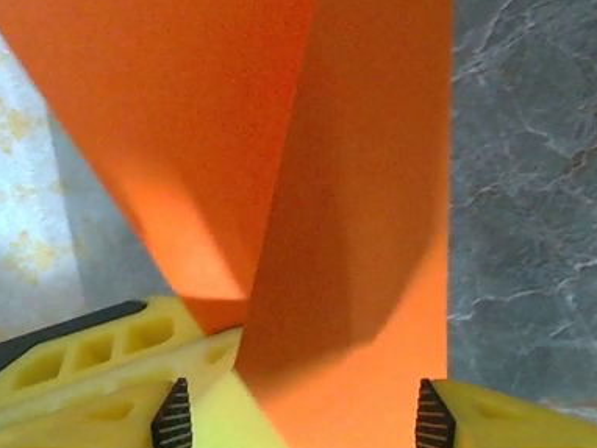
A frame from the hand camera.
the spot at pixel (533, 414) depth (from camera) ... 79 mm
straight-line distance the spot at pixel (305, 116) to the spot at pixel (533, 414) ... 49 mm
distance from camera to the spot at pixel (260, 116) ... 99 mm
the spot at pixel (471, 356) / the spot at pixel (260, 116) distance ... 105 mm
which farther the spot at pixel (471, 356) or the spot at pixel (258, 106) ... the spot at pixel (471, 356)
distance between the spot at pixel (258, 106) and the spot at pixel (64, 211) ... 567 mm
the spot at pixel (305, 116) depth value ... 85 mm
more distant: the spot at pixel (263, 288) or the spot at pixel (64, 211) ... the spot at pixel (64, 211)
